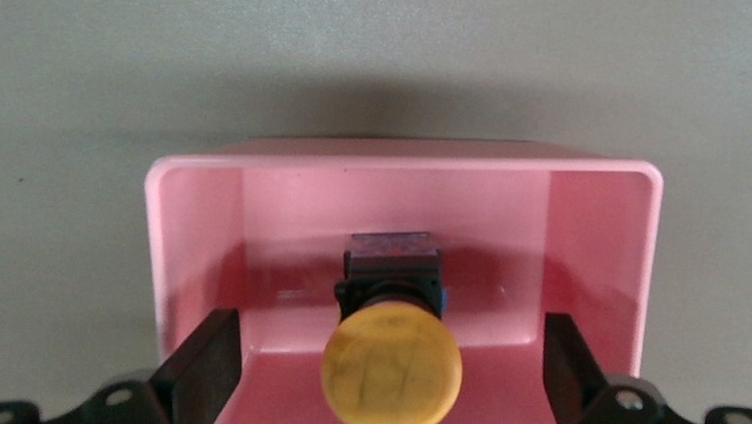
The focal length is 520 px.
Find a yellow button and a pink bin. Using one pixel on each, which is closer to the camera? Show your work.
Yellow button: at (393, 365), depth ≈ 13.8 cm
Pink bin: at (541, 228), depth ≈ 22.6 cm
Compare the depths: 13.8 < 22.6
Answer: yellow button
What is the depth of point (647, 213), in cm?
15.9
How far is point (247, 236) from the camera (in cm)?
20.8
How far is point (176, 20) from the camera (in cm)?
19.3
